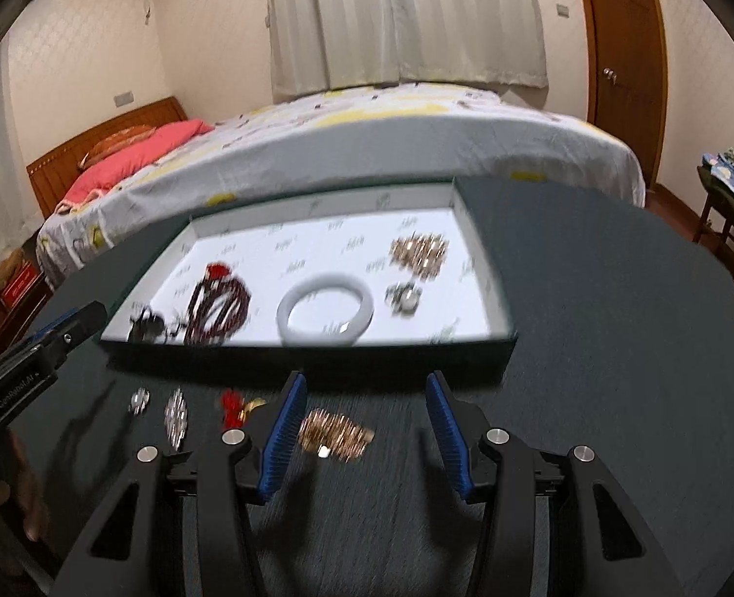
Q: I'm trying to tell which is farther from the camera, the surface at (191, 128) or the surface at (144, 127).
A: the surface at (191, 128)
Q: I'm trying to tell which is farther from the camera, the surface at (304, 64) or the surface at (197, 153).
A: the surface at (304, 64)
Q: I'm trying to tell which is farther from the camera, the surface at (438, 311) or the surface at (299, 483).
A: the surface at (438, 311)
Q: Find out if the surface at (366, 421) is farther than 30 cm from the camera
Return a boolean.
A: false
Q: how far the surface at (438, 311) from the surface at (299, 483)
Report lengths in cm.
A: 13.7 cm
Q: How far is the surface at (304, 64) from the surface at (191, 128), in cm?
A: 77.2 cm
